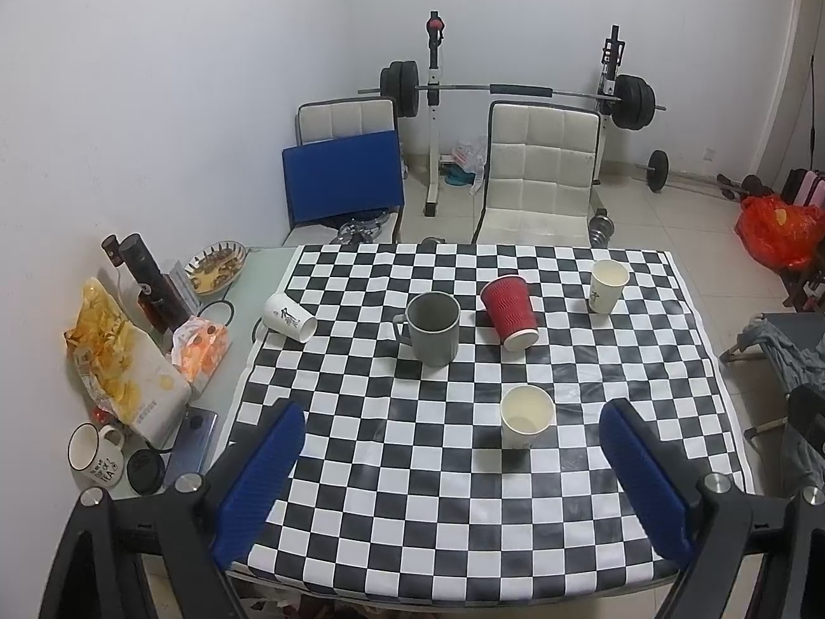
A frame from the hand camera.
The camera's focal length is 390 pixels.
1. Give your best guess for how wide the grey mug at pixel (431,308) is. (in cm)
10.9
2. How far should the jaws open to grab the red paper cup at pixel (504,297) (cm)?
7.4
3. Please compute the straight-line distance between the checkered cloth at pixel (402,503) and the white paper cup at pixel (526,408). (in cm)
22.1
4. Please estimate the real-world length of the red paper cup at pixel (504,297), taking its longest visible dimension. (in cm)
12.9
